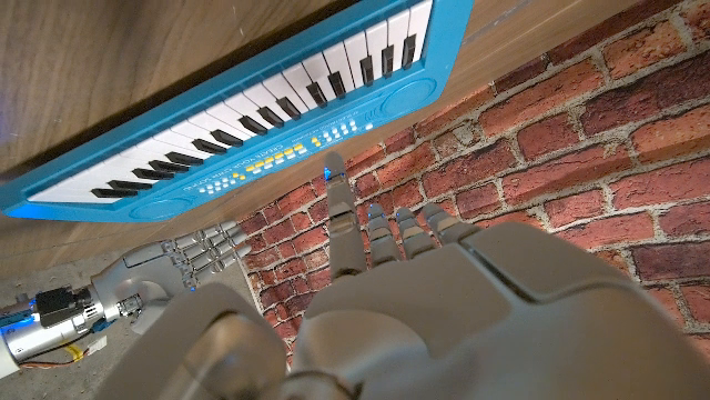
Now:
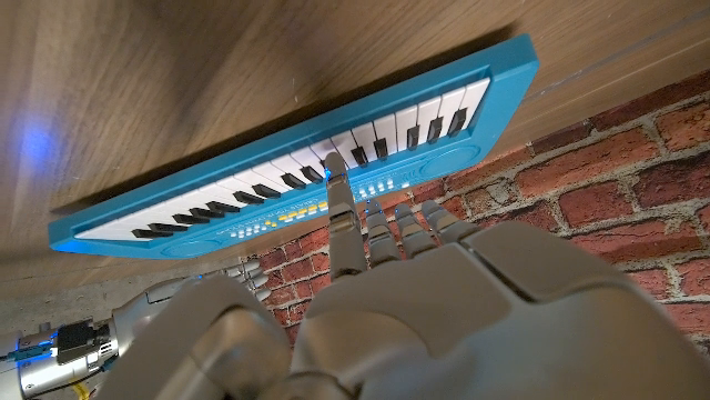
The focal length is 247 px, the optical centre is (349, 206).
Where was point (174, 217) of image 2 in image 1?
[134, 172]
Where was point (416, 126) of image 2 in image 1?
[368, 56]
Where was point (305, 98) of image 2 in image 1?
[251, 30]
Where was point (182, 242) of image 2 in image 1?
[149, 202]
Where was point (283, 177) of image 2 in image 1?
[241, 120]
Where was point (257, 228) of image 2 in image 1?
[226, 181]
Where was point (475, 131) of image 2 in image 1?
[427, 62]
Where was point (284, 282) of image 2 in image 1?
[267, 245]
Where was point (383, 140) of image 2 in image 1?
[337, 74]
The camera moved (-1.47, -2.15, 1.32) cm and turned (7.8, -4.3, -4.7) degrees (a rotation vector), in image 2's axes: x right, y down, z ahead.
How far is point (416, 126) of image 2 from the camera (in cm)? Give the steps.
Match in image 1: (368, 56)
Lens distortion: small, but non-square pixels can throw off triangulation
Depth by eye ≈ 19.5 cm
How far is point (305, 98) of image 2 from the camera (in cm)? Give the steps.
Match in image 1: (251, 30)
Lens distortion: small, but non-square pixels can throw off triangulation
Depth by eye ≈ 18.2 cm
